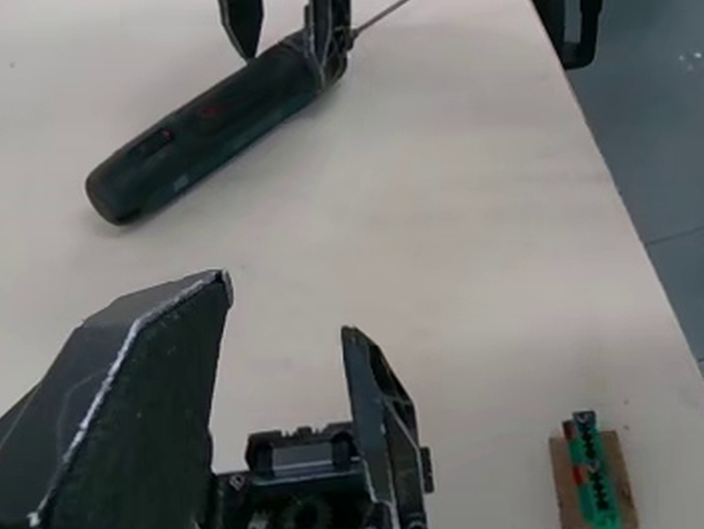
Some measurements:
camera depth of the surface at <367, 452> - 19.4 cm
distance from camera to the surface at <475, 332> - 35.3 cm
more distant of the surface at <318, 478> / the surface at <278, 56> - the surface at <278, 56>
